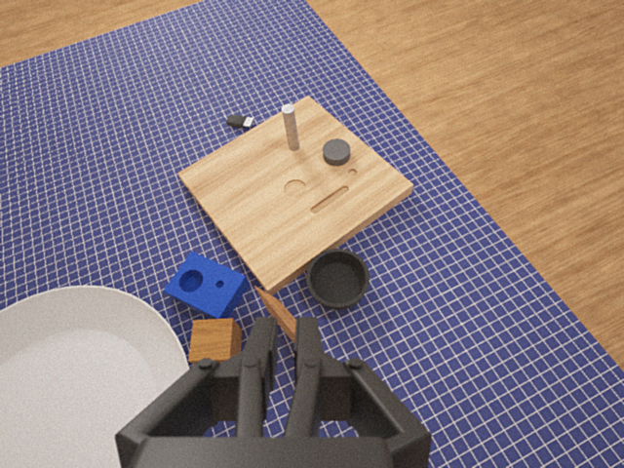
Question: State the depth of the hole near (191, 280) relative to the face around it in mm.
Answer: 13

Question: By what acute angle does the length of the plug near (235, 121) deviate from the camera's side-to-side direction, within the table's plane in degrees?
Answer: 15

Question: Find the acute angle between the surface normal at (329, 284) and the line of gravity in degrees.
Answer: 0

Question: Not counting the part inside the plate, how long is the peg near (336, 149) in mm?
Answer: 11

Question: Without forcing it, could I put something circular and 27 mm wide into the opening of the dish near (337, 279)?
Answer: Yes.

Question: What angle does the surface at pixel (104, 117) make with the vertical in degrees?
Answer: 90

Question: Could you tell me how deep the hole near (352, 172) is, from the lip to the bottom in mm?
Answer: 4

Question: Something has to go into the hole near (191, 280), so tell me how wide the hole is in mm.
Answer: 24

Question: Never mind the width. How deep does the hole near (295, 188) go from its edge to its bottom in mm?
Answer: 3

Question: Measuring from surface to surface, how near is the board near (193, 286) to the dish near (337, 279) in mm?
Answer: 59

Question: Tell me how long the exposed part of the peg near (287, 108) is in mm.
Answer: 57

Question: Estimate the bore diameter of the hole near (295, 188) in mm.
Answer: 25

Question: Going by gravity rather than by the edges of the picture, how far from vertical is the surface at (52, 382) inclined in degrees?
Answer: 90

